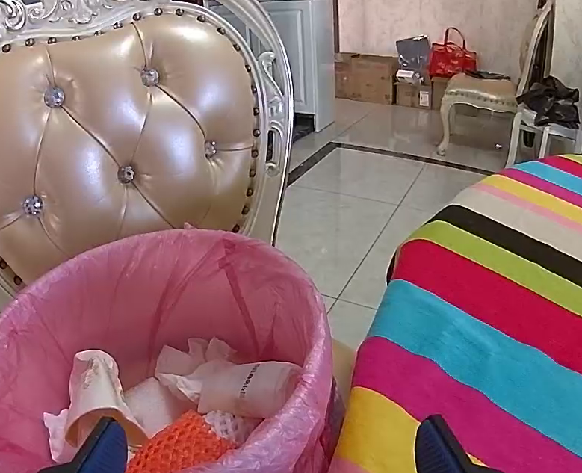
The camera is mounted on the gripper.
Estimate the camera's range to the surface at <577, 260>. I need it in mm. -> Depth: 381 mm.
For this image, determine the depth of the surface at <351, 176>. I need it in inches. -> 99.8 in or so.
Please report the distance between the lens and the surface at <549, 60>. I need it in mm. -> Maybe 2256 mm.
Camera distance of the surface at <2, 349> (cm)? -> 27.0 cm or so.
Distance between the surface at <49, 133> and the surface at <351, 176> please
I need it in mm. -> Around 2155 mm.
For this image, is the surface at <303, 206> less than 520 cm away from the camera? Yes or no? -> Yes.
